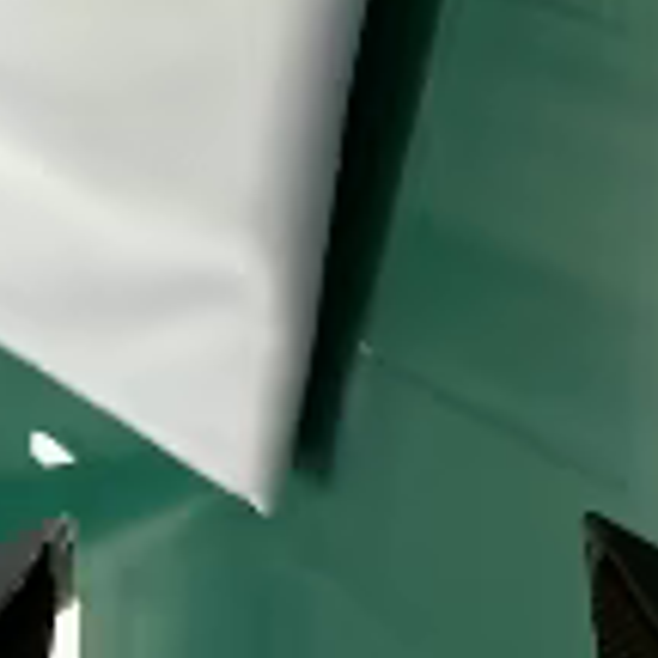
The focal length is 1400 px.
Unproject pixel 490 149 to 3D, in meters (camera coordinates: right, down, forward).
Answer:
(0.024, -0.027, 0.214)

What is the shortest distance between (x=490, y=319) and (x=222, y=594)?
0.319 feet

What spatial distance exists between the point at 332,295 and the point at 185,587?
8.4cm

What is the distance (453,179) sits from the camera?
0.220 metres

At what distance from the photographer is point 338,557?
0.852 ft

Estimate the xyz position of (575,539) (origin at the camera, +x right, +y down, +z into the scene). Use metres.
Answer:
(0.039, 0.033, 0.222)

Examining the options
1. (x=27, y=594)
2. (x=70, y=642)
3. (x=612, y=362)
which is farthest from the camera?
(x=70, y=642)

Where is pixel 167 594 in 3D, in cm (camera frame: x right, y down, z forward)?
(-3.5, 5.7, 29.9)

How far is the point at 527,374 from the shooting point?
220 mm

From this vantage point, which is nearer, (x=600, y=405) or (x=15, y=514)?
(x=600, y=405)

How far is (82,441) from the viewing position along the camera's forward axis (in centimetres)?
30.5

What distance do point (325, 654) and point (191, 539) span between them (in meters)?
0.039

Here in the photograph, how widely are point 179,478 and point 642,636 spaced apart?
15.5cm

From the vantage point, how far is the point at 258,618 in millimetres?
280

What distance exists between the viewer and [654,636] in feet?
0.460

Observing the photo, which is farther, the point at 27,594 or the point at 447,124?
the point at 447,124

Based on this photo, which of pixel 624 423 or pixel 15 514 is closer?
pixel 624 423

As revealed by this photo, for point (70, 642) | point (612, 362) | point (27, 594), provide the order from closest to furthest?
point (27, 594), point (612, 362), point (70, 642)

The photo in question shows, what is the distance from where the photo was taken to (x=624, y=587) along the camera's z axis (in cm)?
14.9

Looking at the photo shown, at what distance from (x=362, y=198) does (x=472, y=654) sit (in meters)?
0.082

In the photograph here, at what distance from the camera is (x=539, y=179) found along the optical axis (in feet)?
0.688

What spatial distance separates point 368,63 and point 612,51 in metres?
0.044

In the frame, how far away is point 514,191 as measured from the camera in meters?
0.213
